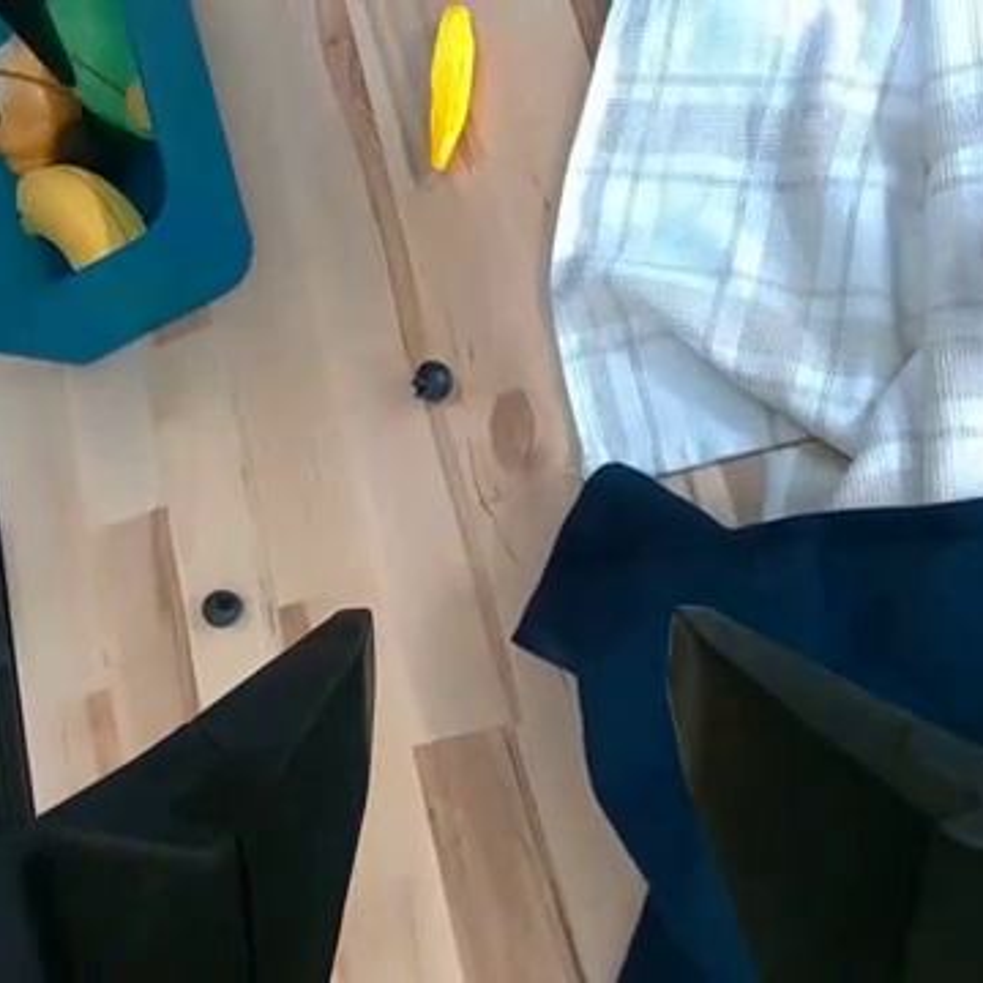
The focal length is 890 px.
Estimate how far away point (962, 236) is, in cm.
26.1
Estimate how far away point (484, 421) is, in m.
0.33
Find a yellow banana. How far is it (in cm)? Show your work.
Location: (77, 208)
Edges: (52, 241), (100, 178)
Apparent size = √((100 − 52)² + (241 − 178)²) = 79 px
True size ≈ 3.4 cm
Depth = focal length × true size ÷ apparent size = 890 × 3.4 ÷ 79 = 38.3 cm
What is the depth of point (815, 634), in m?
0.24
